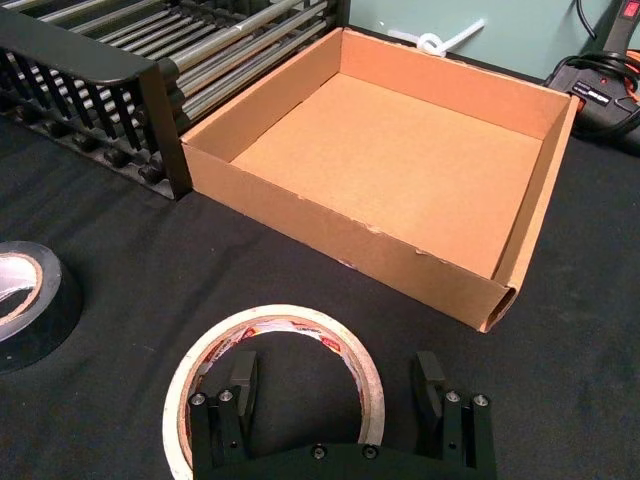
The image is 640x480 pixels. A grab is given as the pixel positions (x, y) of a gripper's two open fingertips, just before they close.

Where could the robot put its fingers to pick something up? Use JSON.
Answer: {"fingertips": [[262, 293], [270, 350]]}

